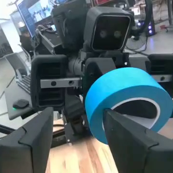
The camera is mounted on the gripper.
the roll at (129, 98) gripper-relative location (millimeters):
right: 31 / up: 13 / back: 4
